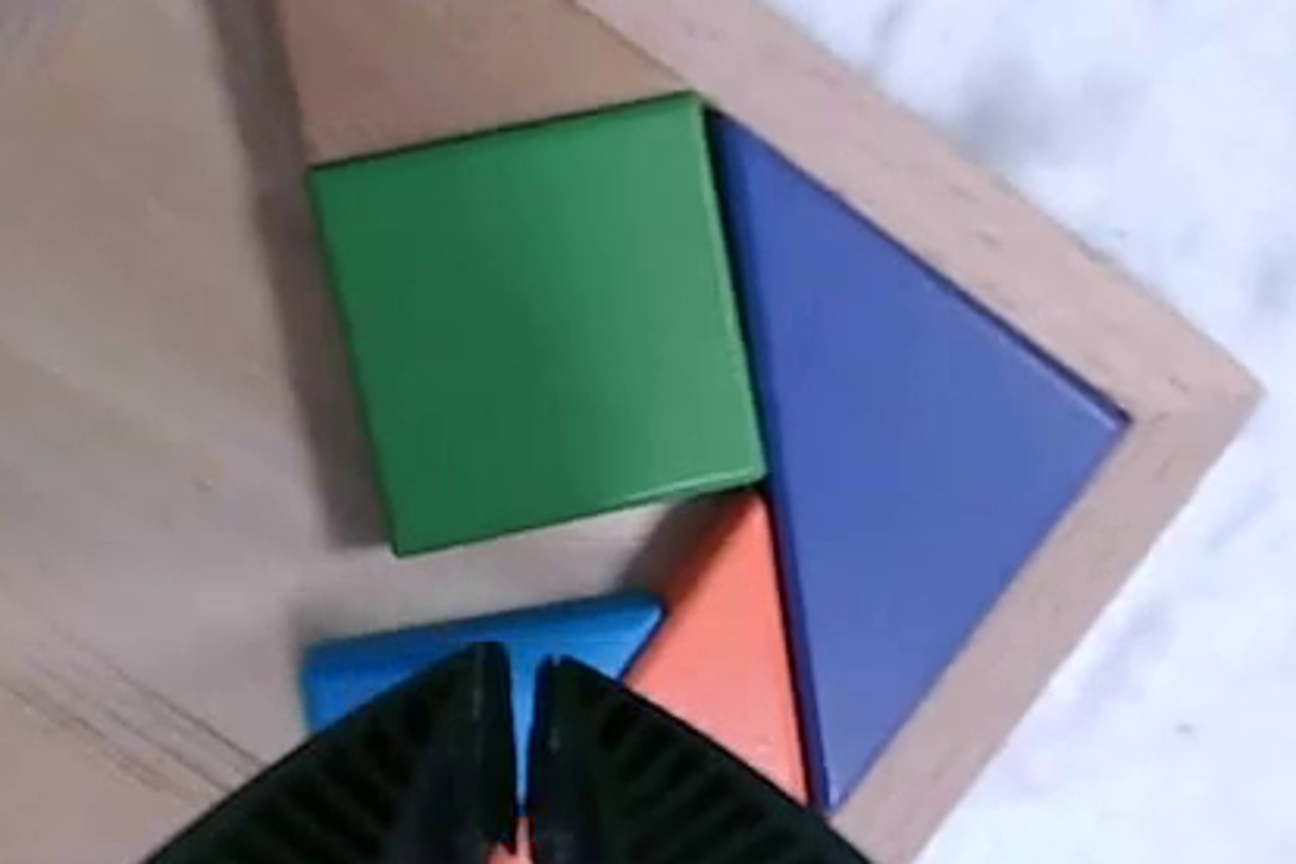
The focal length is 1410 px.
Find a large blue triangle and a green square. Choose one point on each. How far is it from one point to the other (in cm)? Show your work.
Large blue triangle: pixel (912, 442), depth ≈ 12.9 cm
Green square: pixel (536, 317), depth ≈ 12.4 cm
Gap across the image ≈ 3.6 cm
Depth gap = 12.9 - 12.4 = 0.5 cm
Total distance = sqrt(gap across the image^2 + depth gap^2) = sqrt(3.6^2 + 0.5^2) = 3.6 cm
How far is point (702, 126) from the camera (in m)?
0.123
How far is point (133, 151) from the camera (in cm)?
12.6
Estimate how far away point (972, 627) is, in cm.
13.2
